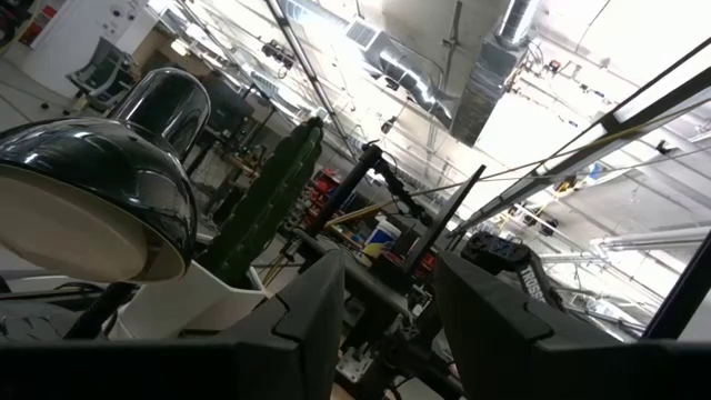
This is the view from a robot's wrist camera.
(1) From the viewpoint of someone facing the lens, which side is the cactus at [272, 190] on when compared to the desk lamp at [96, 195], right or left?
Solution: Left
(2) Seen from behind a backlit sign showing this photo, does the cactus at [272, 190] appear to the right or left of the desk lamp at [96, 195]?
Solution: Left
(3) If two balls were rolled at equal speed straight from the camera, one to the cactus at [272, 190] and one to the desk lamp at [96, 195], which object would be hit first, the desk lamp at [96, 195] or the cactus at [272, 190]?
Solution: The desk lamp
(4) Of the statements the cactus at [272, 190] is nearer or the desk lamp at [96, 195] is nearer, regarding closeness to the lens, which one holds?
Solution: The desk lamp is nearer
